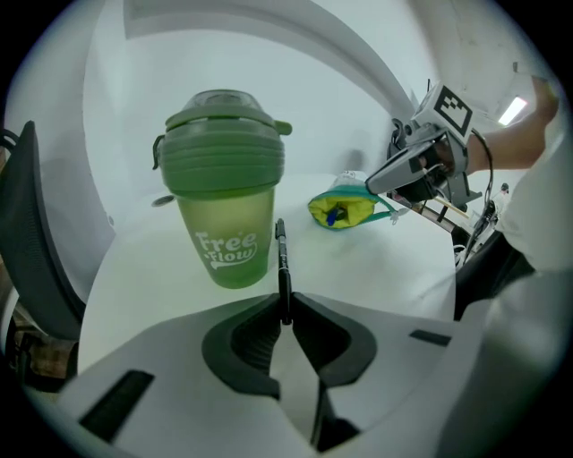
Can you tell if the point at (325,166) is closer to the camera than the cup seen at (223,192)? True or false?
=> False
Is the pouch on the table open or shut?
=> open
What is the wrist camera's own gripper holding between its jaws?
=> a black pen or marker
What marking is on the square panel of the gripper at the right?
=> It has a black and white checkered marker pattern.
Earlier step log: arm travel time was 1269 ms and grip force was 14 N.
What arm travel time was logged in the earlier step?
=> 1269 ms
